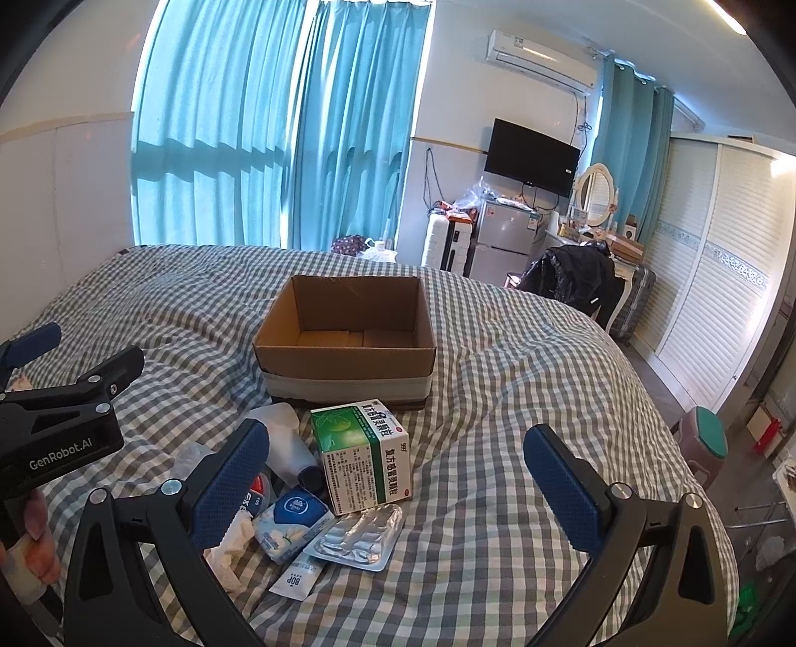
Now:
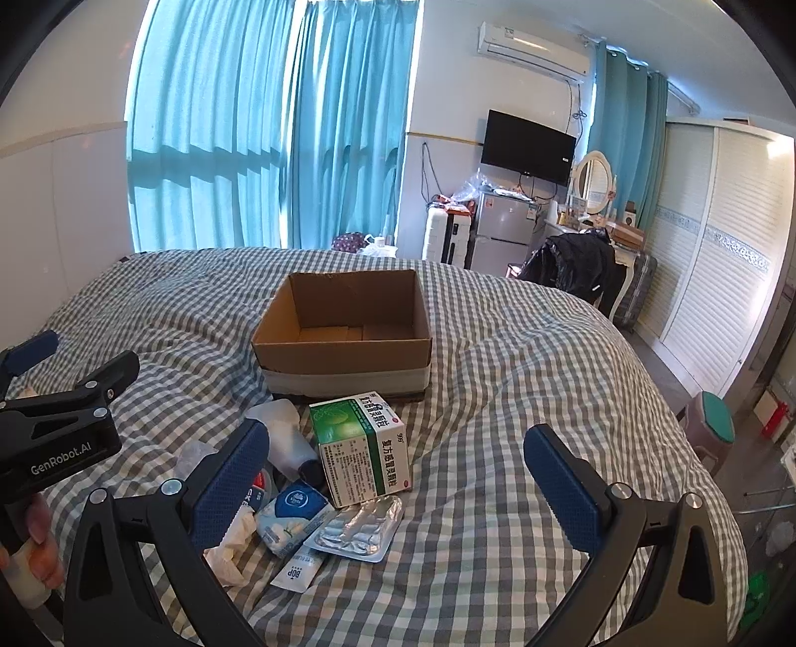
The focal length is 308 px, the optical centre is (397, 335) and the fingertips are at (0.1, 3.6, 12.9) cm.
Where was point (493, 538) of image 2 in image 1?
[494, 549]
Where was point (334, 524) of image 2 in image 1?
[334, 532]
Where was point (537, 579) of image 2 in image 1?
[537, 588]
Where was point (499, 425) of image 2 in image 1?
[499, 436]
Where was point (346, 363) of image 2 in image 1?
[348, 369]
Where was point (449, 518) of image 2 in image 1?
[450, 528]
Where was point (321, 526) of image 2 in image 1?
[320, 533]
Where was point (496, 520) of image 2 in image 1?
[496, 531]
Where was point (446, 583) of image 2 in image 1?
[447, 592]
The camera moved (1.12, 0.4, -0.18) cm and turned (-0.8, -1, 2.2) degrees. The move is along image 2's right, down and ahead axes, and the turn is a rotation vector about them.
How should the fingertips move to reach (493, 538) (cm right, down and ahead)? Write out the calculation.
Same point in image 1: (494, 549)
Lens distortion: too large to triangulate
Depth ≈ 19.1 cm
Right of the camera ≈ 7.4 cm
Down from the camera ≈ 15.7 cm
Offset = (right, down, depth) - fingertips = (7.4, 15.7, 19.1) - (0.1, 3.6, 12.9) = (7.3, 12.1, 6.2) cm
Between the fingers? no
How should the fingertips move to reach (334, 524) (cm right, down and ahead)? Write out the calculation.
Same point in image 1: (334, 532)
Lens distortion: too large to triangulate
Depth ≈ 23.2 cm
Right of the camera ≈ -5.6 cm
Down from the camera ≈ 16.8 cm
Offset = (right, down, depth) - fingertips = (-5.6, 16.8, 23.2) - (0.1, 3.6, 12.9) = (-5.7, 13.2, 10.3) cm
Between the fingers? no
